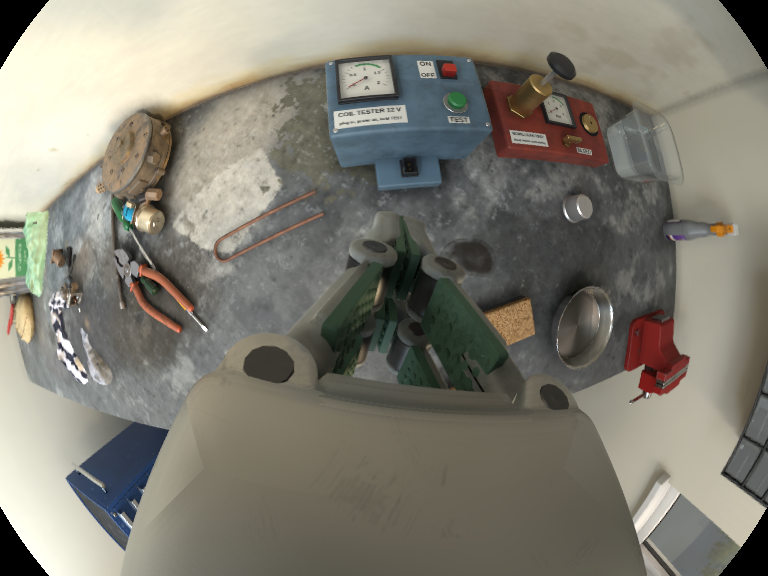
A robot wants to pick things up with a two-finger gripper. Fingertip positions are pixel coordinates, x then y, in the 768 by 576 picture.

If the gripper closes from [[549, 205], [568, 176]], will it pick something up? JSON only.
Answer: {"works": false, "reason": "misses"}

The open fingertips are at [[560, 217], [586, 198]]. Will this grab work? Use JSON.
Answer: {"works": true}

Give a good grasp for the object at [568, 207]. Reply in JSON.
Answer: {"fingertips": [[569, 190], [577, 226]]}

